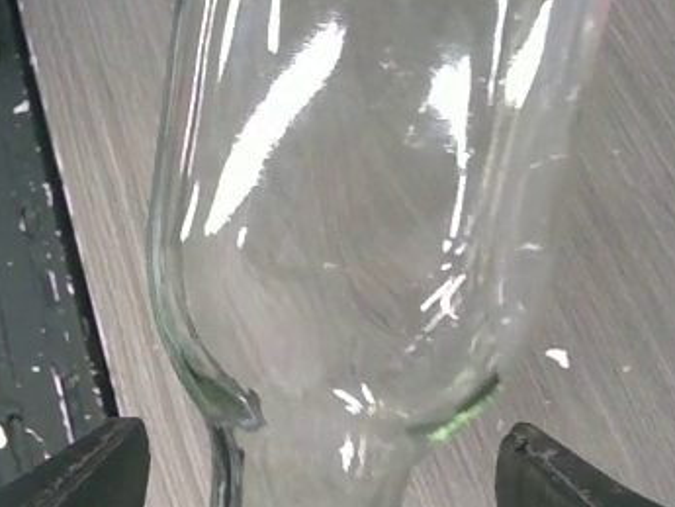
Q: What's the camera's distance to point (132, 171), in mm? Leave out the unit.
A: 432
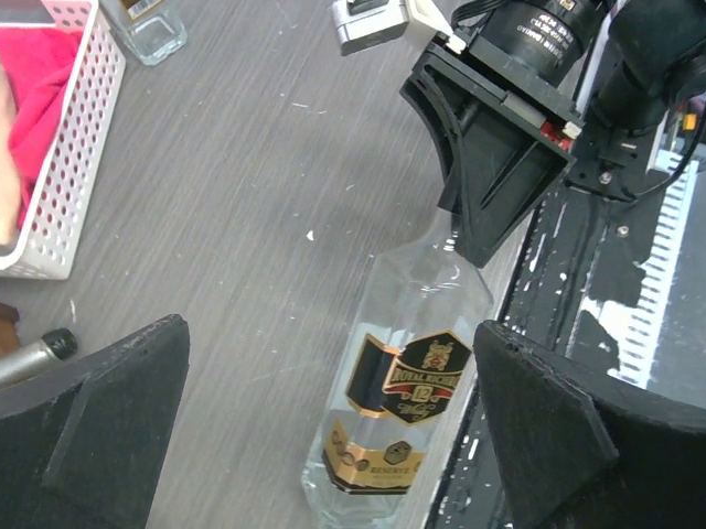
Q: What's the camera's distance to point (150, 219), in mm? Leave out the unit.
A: 480
